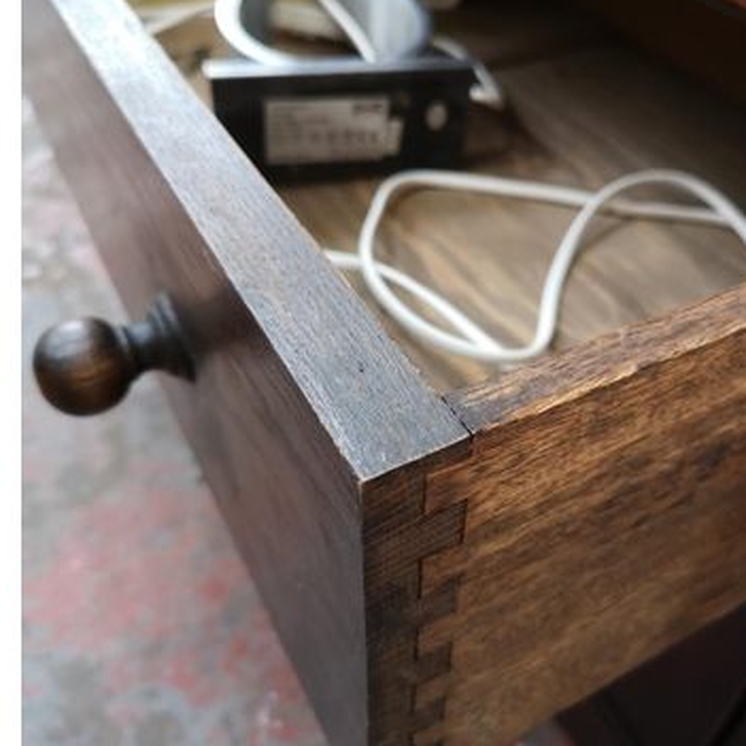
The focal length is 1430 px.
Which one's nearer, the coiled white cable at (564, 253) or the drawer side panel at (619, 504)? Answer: The nearer one is the drawer side panel.
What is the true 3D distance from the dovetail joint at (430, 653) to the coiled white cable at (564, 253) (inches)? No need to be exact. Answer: I'd say 9 inches.
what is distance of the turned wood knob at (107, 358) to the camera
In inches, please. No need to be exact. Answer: Roughly 20 inches from the viewpoint.
